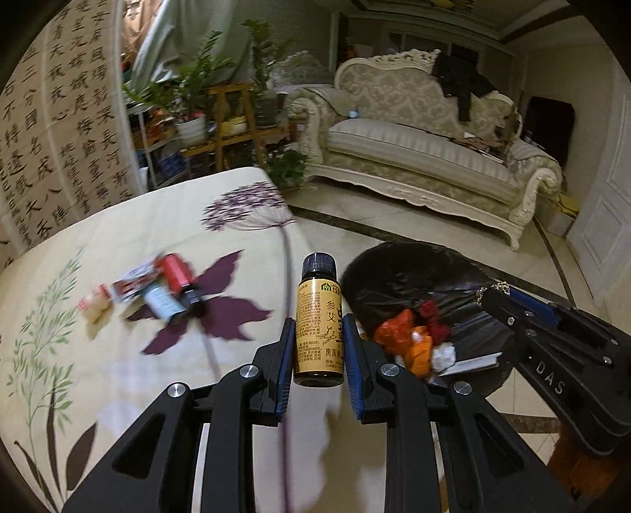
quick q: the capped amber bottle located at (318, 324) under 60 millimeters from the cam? No.
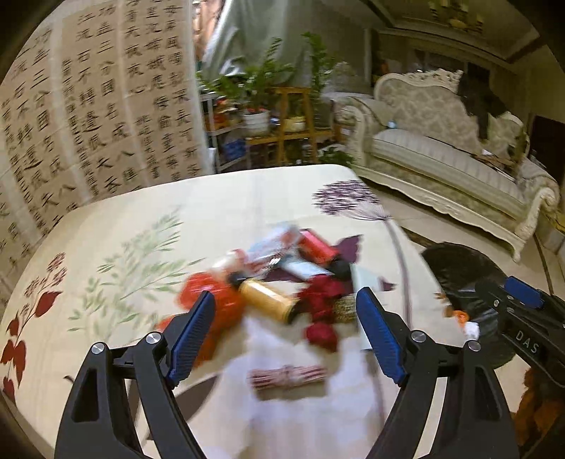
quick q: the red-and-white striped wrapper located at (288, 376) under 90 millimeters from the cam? No.
